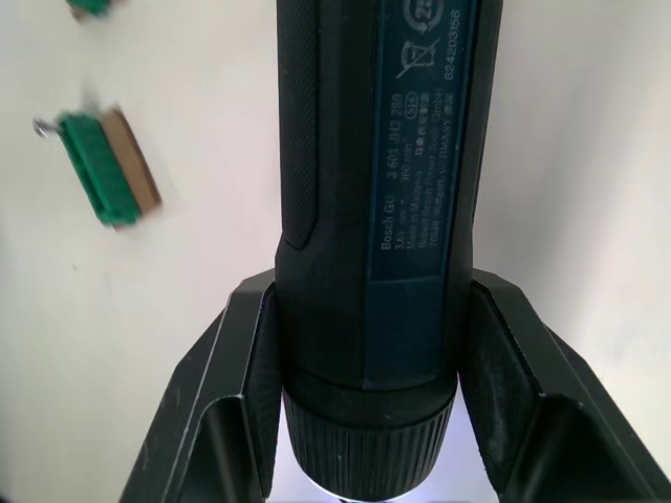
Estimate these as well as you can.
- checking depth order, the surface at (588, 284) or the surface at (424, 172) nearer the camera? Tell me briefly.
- The surface at (424, 172), I think.
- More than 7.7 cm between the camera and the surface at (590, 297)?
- Yes
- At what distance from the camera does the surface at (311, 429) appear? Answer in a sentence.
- The camera is 8.0 cm from the surface at (311, 429).
